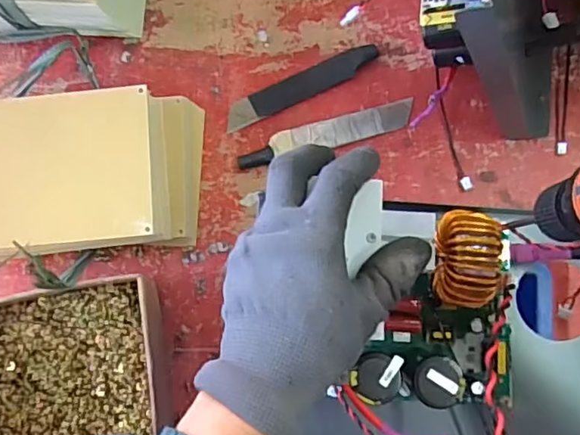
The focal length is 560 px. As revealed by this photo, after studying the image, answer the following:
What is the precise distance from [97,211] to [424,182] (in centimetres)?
27.2

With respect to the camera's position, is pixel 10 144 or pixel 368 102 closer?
pixel 10 144

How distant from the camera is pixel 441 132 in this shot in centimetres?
49.2

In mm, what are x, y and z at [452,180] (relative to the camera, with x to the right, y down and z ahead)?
(140, -32, 484)

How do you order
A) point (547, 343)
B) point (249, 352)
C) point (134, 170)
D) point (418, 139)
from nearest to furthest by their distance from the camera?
point (249, 352) < point (547, 343) < point (134, 170) < point (418, 139)

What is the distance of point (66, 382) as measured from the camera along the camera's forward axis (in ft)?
1.45

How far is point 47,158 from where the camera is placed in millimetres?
443

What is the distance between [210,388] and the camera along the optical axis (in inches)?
10.53

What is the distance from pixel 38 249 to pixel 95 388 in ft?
0.39

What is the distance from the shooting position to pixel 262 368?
26.0 centimetres

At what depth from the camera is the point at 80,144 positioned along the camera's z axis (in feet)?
1.46

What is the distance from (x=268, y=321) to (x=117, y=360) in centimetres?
21.5

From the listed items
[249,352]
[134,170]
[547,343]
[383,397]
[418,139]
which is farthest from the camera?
[418,139]

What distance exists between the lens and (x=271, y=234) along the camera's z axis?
0.923 ft

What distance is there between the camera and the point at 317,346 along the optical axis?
26.4 cm

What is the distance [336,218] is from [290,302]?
4.9 cm

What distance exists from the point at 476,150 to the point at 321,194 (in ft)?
0.84

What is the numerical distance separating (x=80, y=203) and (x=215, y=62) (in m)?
0.18

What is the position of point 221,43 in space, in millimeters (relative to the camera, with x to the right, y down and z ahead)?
(-62, -159, 512)

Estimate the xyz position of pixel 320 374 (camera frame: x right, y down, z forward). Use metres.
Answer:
(0.014, 0.075, 0.267)

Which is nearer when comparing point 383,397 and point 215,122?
point 383,397

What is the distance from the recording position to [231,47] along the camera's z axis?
0.51 metres

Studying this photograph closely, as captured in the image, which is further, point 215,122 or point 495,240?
point 215,122
